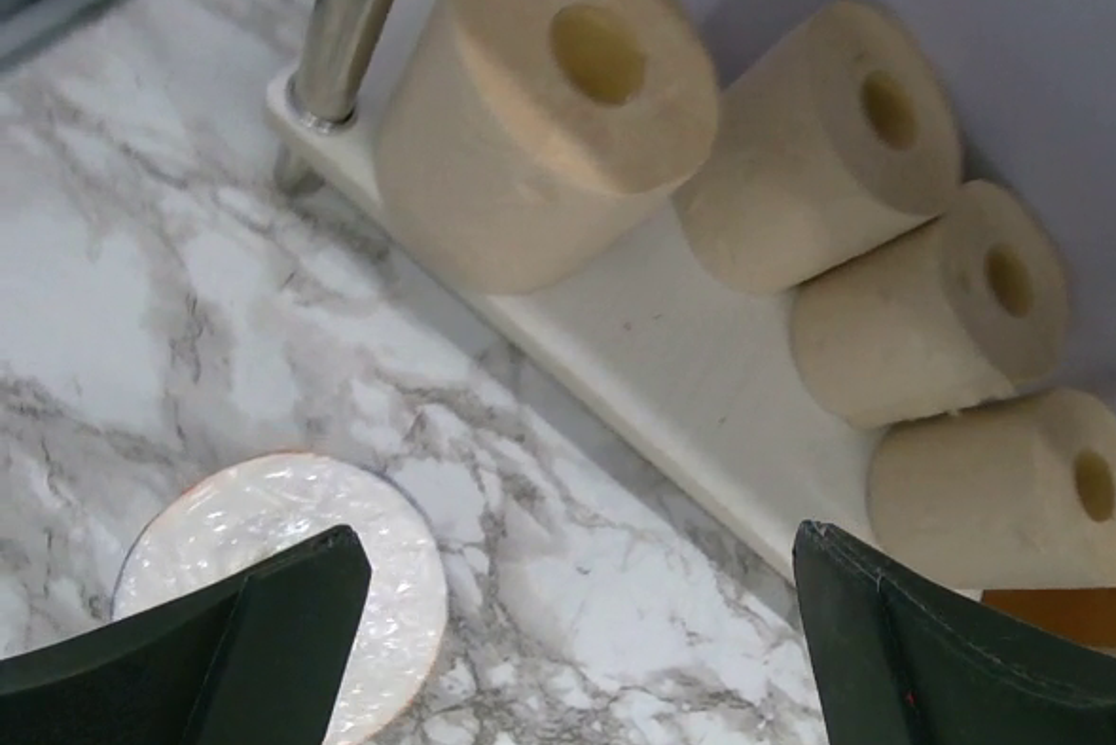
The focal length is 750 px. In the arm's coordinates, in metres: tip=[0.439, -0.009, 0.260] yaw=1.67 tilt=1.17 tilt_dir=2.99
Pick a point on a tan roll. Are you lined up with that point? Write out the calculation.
Tan roll: pixel (1016, 493)
Where the gripper would land if it went straight down: (395, 575)
Error right in the picture: about 0.300 m
Error up in the picture: about 0.046 m
Picture right, in the arm's axes = (cos(yaw), sin(yaw)) = (cos(1.67), sin(1.67)) = (-0.099, 0.995)
Picture up, in the arm's axes = (-sin(yaw), cos(yaw)) = (-0.995, -0.099)
Move = error right * picture right + error up * picture up = 0.300 * (-0.099, 0.995) + 0.046 * (-0.995, -0.099) = (-0.075, 0.294) m
New position = tip + move = (0.439, -0.009) + (-0.075, 0.294) = (0.364, 0.285) m
Distance to move = sqrt((-0.075)^2 + 0.294^2) = 0.303 m
Lined up (within 0.02 m)? 0.303 >= 0.02, so no
